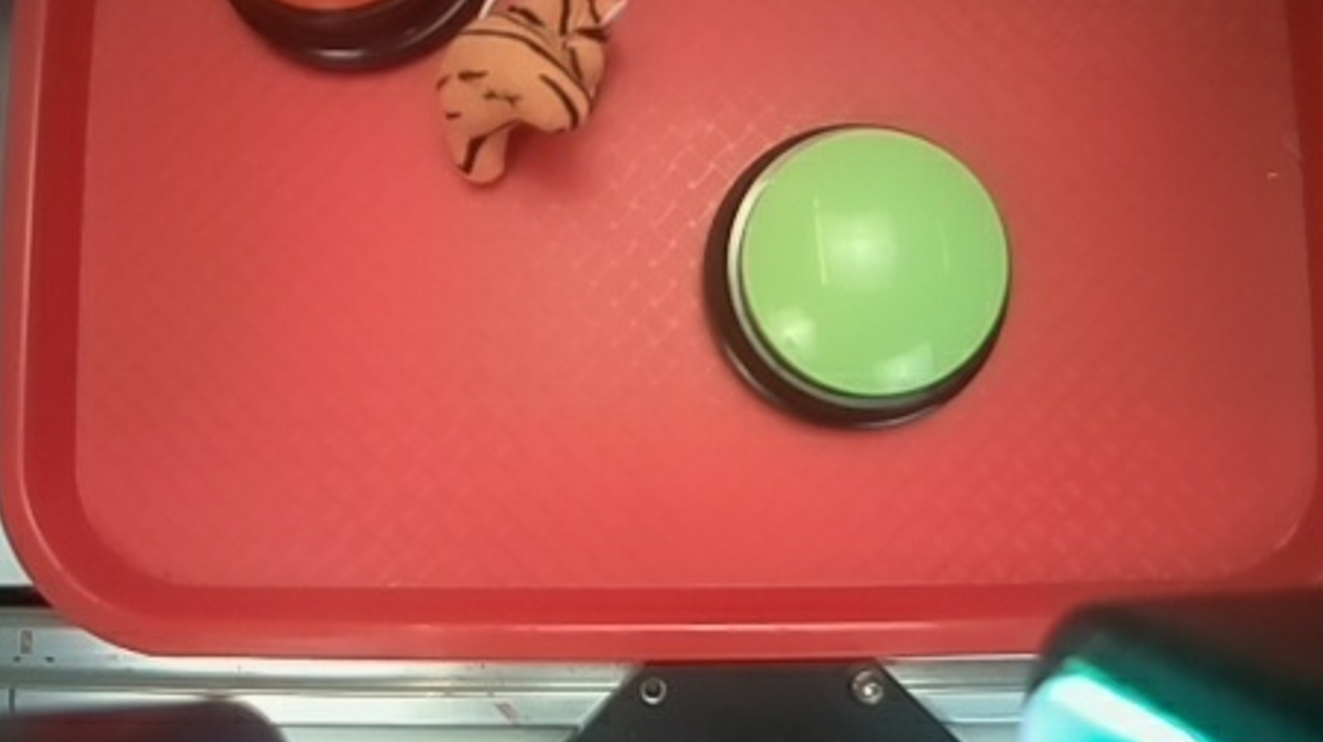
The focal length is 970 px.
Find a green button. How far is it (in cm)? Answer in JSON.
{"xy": [866, 247], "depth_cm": 25.2}
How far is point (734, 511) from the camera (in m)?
0.28
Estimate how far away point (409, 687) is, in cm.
27.6
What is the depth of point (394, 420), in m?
0.28
